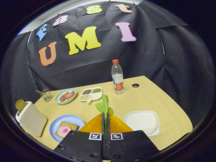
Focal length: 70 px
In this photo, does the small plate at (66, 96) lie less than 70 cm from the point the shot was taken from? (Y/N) Y.
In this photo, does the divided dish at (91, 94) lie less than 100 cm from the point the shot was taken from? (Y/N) Y.
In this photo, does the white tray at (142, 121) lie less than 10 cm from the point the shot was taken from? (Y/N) N.
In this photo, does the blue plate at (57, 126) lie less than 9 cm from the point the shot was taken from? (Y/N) N.
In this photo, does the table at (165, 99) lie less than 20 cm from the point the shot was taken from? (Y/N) N.
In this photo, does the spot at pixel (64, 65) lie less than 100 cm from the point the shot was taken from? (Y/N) Y.
